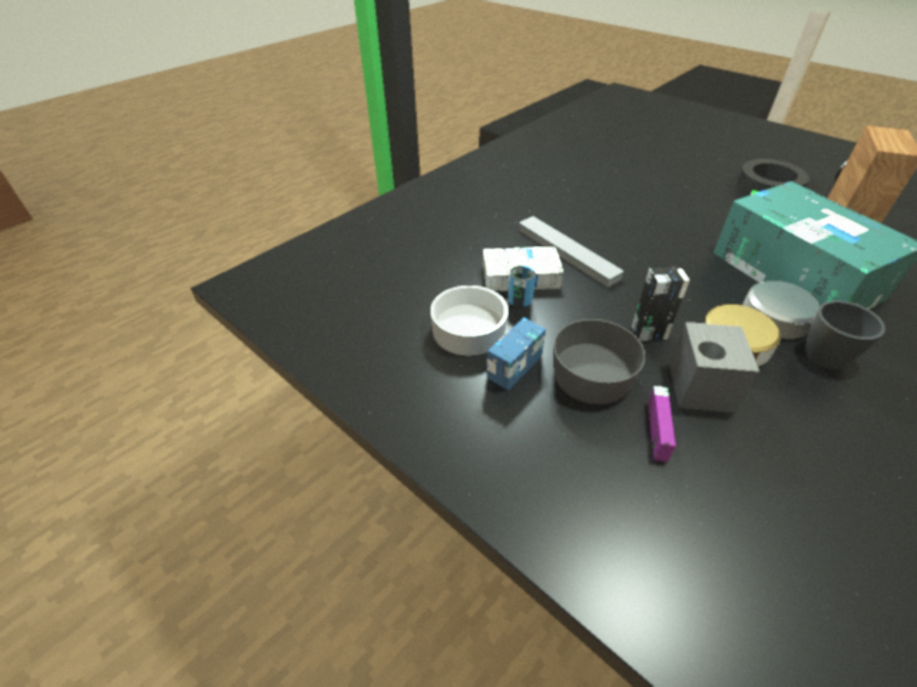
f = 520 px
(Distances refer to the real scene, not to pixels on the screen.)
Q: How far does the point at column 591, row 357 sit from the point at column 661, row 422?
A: Roughly 12.8 centimetres.
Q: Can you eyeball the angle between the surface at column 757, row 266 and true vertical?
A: Roughly 0°.
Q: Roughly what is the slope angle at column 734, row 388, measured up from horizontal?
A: Roughly 90°.
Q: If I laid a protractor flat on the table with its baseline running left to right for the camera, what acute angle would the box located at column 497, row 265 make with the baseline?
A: Roughly 3°.
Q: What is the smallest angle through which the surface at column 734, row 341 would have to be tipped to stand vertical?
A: Roughly 90°.
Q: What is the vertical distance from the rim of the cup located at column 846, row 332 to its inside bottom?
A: Roughly 5.6 centimetres.
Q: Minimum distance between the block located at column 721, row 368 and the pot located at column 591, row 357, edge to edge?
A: Roughly 4.3 centimetres.
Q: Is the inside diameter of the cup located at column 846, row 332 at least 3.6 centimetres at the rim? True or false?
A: True.
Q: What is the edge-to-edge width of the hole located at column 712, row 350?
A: Roughly 2.9 centimetres.
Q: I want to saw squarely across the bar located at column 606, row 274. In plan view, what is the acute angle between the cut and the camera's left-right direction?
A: Roughly 36°.
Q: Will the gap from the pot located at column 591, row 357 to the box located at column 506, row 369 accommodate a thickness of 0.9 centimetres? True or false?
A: True.
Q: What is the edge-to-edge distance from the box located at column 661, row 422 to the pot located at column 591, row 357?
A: Roughly 2.0 centimetres.
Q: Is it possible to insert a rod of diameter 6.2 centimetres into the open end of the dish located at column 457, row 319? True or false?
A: True.
